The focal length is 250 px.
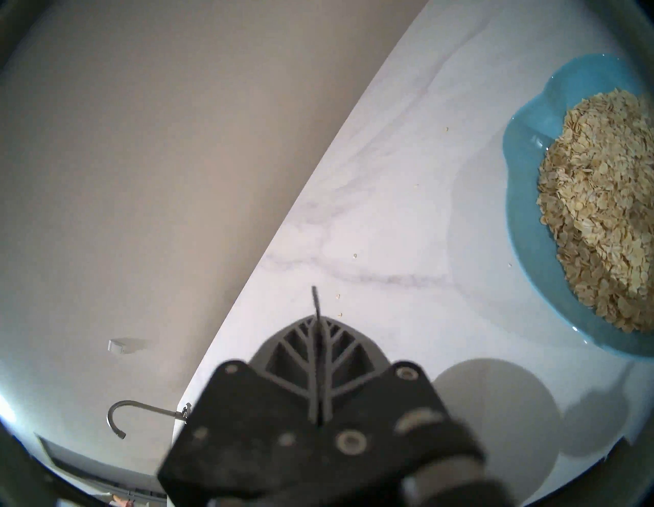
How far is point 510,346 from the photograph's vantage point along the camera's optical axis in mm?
167

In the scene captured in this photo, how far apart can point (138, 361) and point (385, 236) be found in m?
1.41

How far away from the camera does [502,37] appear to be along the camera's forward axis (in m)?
0.29

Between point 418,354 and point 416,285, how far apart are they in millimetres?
74

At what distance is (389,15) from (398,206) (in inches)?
32.36

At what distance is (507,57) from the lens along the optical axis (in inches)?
10.57

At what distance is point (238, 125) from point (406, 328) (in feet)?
2.64

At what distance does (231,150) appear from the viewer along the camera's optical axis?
808 millimetres

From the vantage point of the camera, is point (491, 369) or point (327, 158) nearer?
point (491, 369)

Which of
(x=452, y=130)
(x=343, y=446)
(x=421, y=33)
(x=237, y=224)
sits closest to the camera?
(x=343, y=446)

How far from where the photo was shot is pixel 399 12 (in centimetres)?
70.8

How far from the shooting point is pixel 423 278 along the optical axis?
0.27 m

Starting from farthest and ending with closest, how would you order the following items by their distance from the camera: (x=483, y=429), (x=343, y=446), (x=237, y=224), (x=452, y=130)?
(x=237, y=224)
(x=452, y=130)
(x=483, y=429)
(x=343, y=446)

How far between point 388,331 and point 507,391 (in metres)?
0.14

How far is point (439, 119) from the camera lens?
0.35 m

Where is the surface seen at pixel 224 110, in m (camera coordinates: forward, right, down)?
(0.746, -0.314, -0.446)

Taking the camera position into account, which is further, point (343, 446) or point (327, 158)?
point (327, 158)

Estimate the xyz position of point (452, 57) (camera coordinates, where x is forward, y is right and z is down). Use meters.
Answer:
(0.382, 0.232, -0.345)

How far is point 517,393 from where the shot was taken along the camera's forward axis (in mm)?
148

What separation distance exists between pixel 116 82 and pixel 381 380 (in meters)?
1.01

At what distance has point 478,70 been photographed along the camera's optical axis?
312 millimetres

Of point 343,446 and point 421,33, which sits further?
point 421,33

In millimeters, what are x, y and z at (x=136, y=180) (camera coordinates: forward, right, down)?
(764, -632, -238)
